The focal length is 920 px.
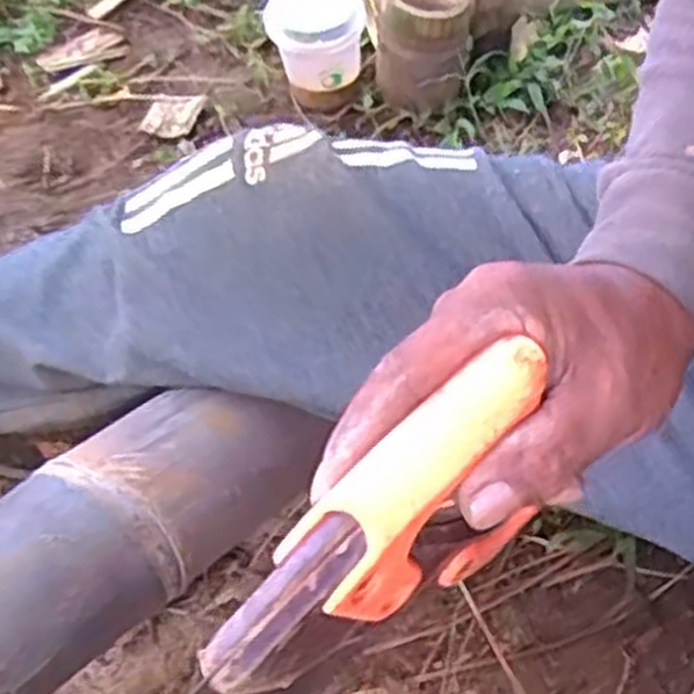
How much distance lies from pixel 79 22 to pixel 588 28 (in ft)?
1.76

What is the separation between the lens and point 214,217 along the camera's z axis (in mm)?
541

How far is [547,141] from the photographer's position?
883 millimetres

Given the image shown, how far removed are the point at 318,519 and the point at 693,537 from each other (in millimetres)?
212

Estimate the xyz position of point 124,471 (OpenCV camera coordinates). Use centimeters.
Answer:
(-11.4, 6.7, 50.2)

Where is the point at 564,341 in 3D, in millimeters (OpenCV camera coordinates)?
(71, -2, 292)

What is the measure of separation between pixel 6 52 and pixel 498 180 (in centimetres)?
70.5

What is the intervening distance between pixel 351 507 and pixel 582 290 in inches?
4.09

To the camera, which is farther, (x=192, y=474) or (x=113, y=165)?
(x=113, y=165)

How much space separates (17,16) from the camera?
105.3 cm

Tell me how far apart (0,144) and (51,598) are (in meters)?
0.60

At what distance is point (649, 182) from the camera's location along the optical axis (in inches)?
13.21

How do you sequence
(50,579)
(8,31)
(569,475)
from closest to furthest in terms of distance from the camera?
(569,475) → (50,579) → (8,31)

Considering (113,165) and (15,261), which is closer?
(15,261)

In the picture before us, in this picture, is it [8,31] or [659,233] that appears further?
[8,31]

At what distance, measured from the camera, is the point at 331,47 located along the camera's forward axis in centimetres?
87.3

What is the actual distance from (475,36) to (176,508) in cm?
59.8

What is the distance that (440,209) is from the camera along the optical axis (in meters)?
0.50

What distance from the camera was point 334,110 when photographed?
924 mm

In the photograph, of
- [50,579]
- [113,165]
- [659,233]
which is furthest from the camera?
[113,165]

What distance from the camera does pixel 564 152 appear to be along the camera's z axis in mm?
876

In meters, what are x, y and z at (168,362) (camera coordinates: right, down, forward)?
(-0.099, 0.010, 0.549)

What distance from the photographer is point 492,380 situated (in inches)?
11.33
